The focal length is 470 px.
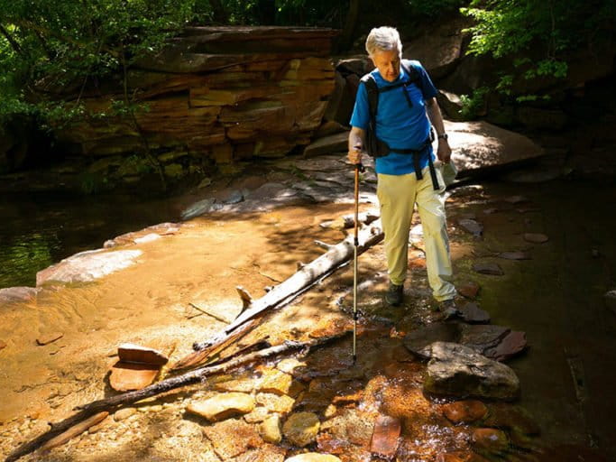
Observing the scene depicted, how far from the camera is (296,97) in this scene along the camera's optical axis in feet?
38.6

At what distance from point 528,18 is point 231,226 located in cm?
791

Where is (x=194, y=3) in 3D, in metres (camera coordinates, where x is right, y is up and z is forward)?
(-2.98, 5.98, 12.24)

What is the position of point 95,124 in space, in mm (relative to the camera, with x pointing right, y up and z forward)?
(-5504, 2740, 12066)

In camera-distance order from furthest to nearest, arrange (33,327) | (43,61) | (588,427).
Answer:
(43,61)
(33,327)
(588,427)

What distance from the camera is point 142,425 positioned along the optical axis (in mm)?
3001

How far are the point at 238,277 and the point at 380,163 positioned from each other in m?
2.35

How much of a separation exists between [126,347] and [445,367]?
2418 millimetres

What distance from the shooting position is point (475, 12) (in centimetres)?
1083

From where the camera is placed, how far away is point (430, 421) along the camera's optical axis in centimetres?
283

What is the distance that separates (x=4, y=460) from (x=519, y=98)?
11861 mm

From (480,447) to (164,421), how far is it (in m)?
1.94

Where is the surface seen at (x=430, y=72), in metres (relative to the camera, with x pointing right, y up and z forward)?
(3.67, 4.74, 13.92)

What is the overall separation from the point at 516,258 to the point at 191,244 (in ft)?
14.6

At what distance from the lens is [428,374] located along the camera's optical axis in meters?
3.12

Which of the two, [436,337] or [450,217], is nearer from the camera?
[436,337]

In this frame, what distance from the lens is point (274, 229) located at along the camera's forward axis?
7.46m

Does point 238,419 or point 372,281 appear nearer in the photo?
point 238,419

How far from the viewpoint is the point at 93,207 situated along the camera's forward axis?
1127 cm

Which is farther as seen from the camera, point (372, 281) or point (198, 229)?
point (198, 229)

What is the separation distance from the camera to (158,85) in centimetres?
1121

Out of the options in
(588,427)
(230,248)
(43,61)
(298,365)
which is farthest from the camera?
(43,61)

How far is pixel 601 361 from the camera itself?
3.27 metres
